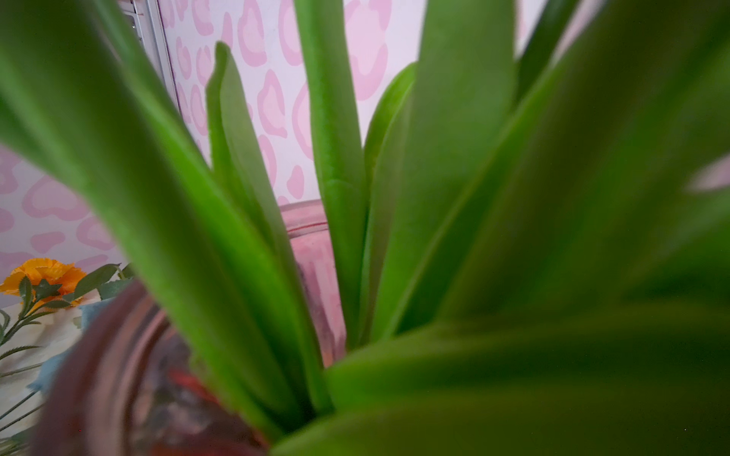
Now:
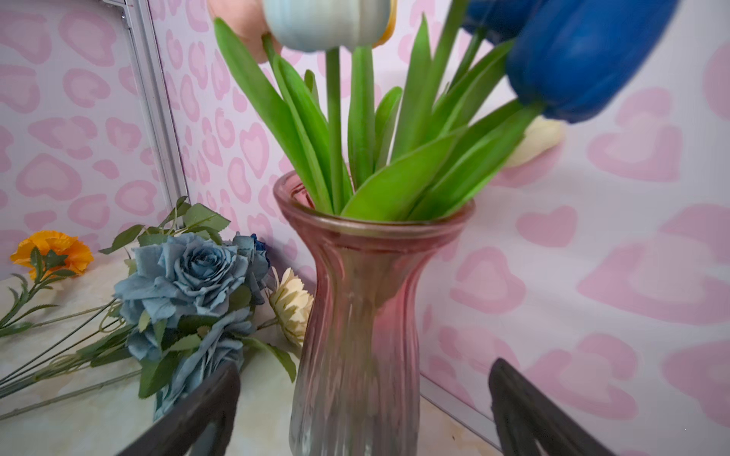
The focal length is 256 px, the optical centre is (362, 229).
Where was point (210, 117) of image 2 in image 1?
hidden
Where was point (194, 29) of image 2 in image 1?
[200, 32]
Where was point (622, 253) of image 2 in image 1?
out of view
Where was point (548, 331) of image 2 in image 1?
out of view
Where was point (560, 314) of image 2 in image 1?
out of view
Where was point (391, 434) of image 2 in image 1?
out of view
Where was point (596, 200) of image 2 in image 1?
out of view
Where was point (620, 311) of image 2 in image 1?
out of view
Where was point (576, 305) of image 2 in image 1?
out of view
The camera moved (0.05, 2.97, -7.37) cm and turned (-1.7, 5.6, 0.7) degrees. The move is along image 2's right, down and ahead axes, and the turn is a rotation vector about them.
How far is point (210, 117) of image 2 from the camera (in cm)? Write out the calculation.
Match in image 1: hidden, so can't triangulate
Estimated depth: about 43.5 cm
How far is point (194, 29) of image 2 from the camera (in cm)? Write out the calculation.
Match in image 1: (200, 32)
Lens distortion: small, but non-square pixels can throw off triangulation
Estimated depth: about 39.2 cm
